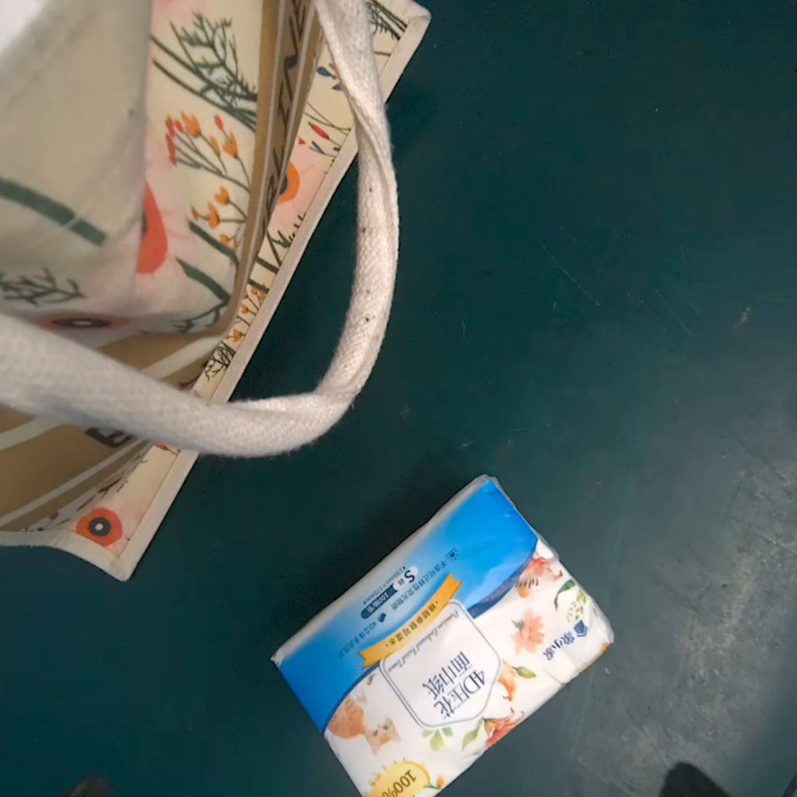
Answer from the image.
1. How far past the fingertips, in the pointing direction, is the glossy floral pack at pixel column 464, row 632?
4.6 inches
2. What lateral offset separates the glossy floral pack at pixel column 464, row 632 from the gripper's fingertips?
right 1.4 inches
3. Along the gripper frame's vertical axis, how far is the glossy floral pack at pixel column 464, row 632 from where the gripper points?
down 3.3 inches
